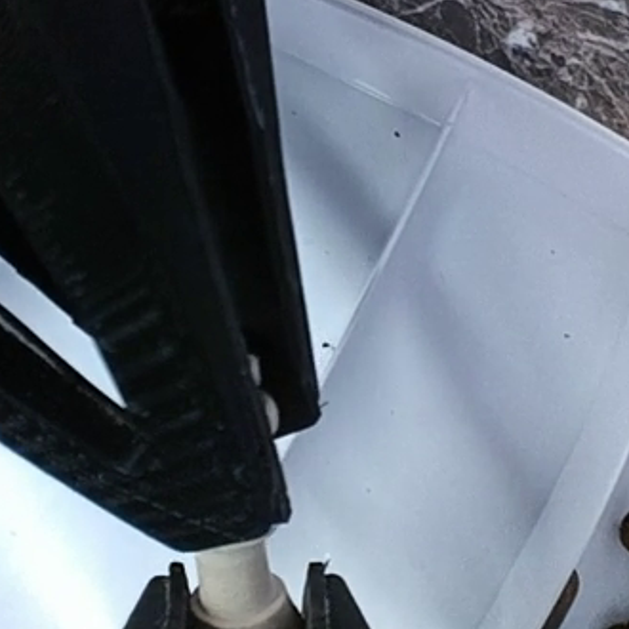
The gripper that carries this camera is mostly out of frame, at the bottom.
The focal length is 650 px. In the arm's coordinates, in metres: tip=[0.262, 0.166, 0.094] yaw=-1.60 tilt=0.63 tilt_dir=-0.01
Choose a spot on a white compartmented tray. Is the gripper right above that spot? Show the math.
White compartmented tray: at (521, 281)
Spot straight below the gripper: (246, 603)
Offset right in the picture ~ 0.080 m
Offset up in the picture ~ 0.064 m
Picture right, in the arm's axes = (cos(yaw), sin(yaw)) = (cos(-1.60), sin(-1.60)) = (-0.029, -1.000)
Picture up, in the arm's axes = (-sin(yaw), cos(yaw)) = (1.000, -0.029)
Move = offset right * picture right + offset up * picture up = 0.080 * (-0.029, -1.000) + 0.064 * (1.000, -0.029) = (0.062, -0.082) m
New position = tip + move = (0.262, 0.166) + (0.062, -0.082) = (0.324, 0.084) m
Distance to move = sqrt(0.062**2 + (-0.082)**2) = 0.103 m
Lined up (within 0.02 m)? 0.103 >= 0.02, so no
